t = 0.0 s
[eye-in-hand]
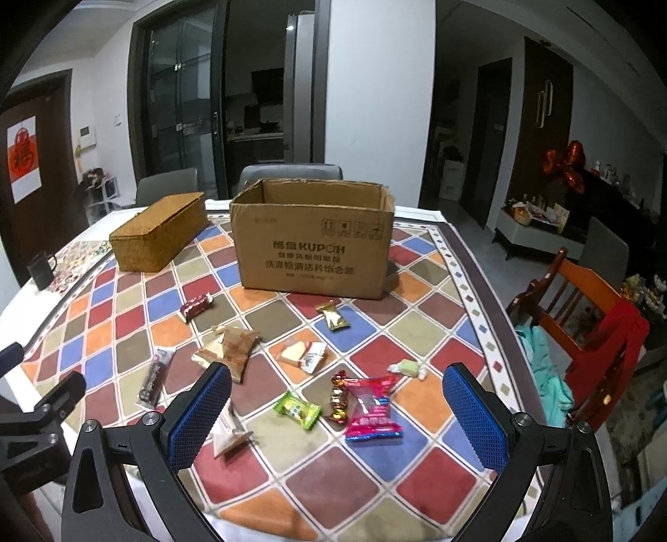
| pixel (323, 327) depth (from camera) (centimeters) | 36.1 |
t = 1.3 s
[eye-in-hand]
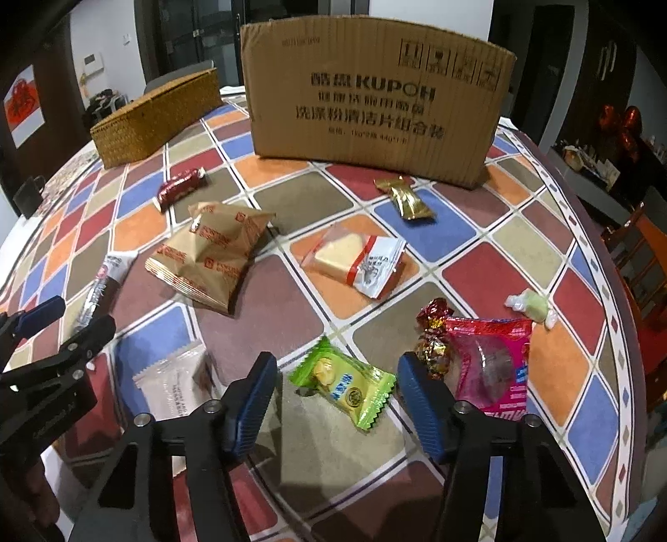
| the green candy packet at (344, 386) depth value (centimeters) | 11.3 |
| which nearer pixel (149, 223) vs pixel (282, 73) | pixel (282, 73) |
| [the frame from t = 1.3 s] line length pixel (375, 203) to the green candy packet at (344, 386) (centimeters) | 15.0 |
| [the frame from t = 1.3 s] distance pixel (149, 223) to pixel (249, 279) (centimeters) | 14.2 |
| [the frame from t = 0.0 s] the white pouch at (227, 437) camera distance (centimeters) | 20.0 |
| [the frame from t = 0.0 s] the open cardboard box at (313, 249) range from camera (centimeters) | 36.0 |
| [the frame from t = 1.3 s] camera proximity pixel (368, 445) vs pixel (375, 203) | pixel (368, 445) |
